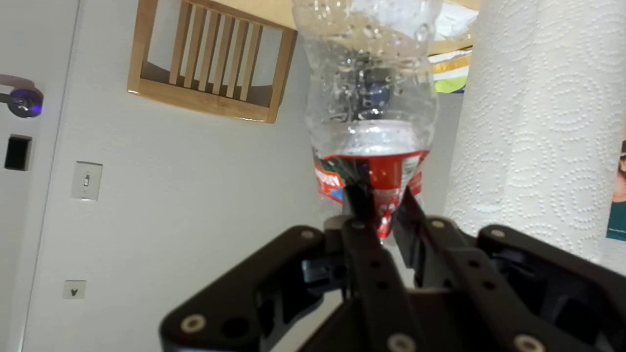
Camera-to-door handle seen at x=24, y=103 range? approximately 108.3 centimetres
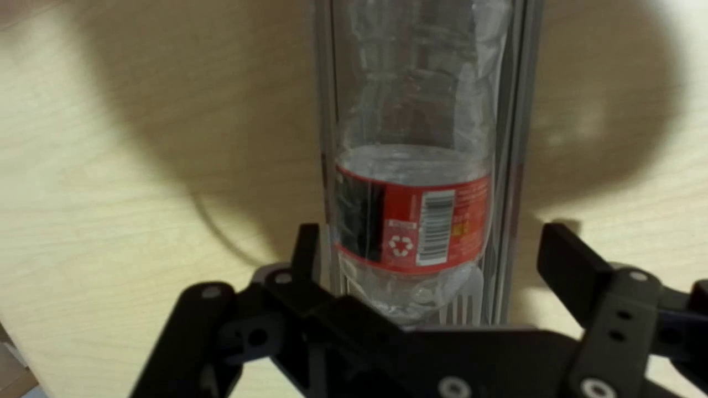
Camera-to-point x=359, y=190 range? approximately 15.0 centimetres
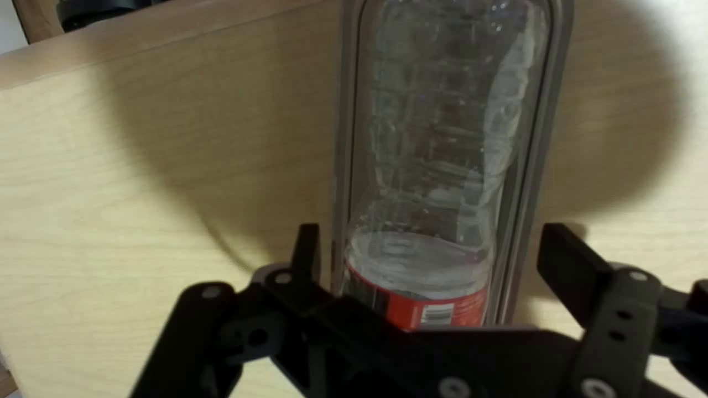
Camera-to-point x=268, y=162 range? approximately 23.9 centimetres
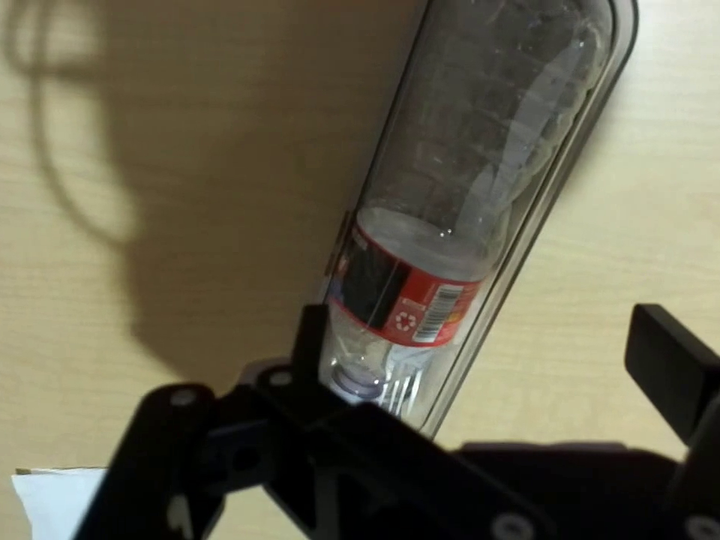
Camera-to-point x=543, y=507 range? approximately 8.2 centimetres
